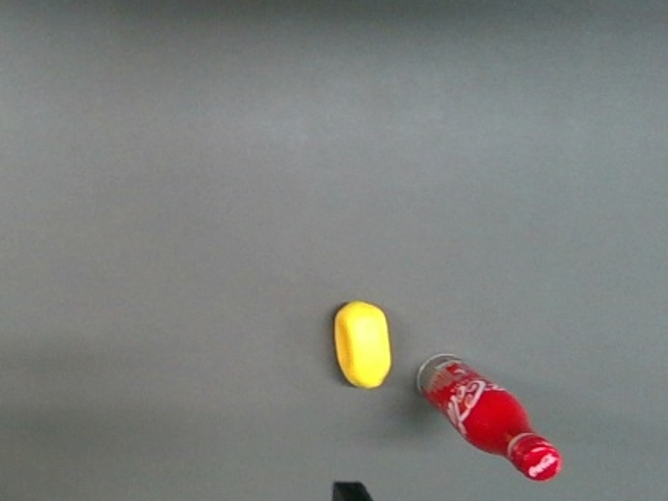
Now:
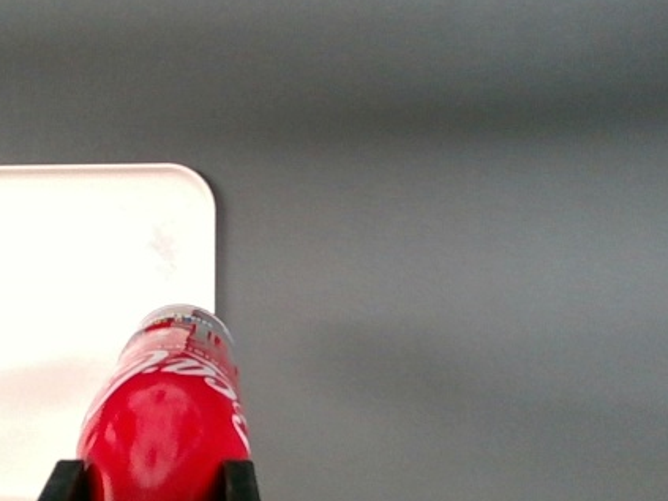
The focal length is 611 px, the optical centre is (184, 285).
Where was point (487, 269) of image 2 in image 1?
[125, 122]
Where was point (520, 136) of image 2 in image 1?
[153, 19]
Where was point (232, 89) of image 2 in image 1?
out of view
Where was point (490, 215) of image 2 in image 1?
[128, 80]
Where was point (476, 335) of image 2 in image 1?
[115, 173]
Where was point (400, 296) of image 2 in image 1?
[59, 138]
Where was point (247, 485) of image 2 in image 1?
on the gripper
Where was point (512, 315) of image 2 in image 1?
[142, 159]
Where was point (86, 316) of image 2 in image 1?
out of view
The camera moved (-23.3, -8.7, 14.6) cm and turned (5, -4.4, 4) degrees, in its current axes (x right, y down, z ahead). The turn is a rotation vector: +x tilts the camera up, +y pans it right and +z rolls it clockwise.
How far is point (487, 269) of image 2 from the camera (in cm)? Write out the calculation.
In image 1: (125, 122)
Lens distortion: small
Corrected for the turn = (125, 122) rotated by (-5, 4.4, -4) degrees = (164, 181)
Parallax in x = 164 − 487 = -323 px
Pixels from centre = 164 − 184 = -20 px
Depth = (focal length × move right − pixels from centre × move ahead) / parallax = (611 × (-23.3) − (-20) × 14.6) / (-323) = (-14236.3 − (-292)) / (-323) = -13944.3 / (-323) = 43.2 cm
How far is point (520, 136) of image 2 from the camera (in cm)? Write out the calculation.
In image 1: (153, 19)
Lens distortion: small
Corrected for the turn = (153, 19) rotated by (-5, 4.4, -4) degrees = (184, 82)
Parallax in x = 184 − 520 = -336 px
Pixels from centre = 184 − 184 = 0 px
Depth = (focal length × move right − pixels from centre × move ahead) / parallax = (611 × (-23.3) − 0 × 14.6) / (-336) = (-14236.3 − 0) / (-336) = -14236.3 / (-336) = 42.4 cm
